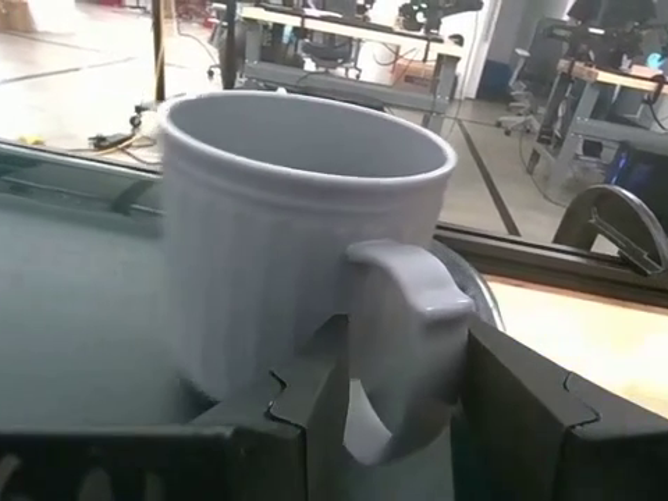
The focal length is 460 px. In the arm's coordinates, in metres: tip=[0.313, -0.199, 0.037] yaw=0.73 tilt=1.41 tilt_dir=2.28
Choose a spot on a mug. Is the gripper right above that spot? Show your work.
Mug: at (306, 178)
Spot straight below the gripper: (402, 329)
Offset right in the image: about -0.028 m
Offset up in the image: about 0.010 m
Image right, in the arm's axes = (cos(yaw), sin(yaw)) = (cos(0.73), sin(0.73)) = (0.745, 0.667)
Image up, in the arm's axes = (-sin(yaw), cos(yaw)) = (-0.667, 0.745)
Move = offset right * image right + offset up * image up = -0.028 * (0.745, 0.667) + 0.010 * (-0.667, 0.745) = (-0.028, -0.011) m
Target = tip + move = (0.313, -0.199) + (-0.028, -0.011) = (0.285, -0.210) m
Length of the move = sqrt((-0.028)^2 + (-0.011)^2) = 0.030 m
Lined up (within 0.02 m)? 0.030 >= 0.02, so no
